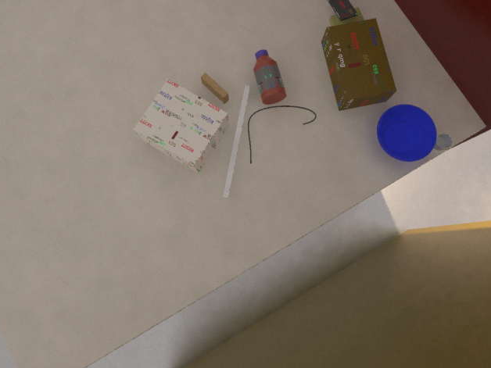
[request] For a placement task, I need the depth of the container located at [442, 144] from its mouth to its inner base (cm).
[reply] 2 centimetres
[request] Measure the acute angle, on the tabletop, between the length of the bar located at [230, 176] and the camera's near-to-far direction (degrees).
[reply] 10 deg
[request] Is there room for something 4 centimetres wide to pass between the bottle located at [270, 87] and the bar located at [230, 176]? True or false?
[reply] False
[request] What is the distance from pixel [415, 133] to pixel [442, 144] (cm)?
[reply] 7 centimetres
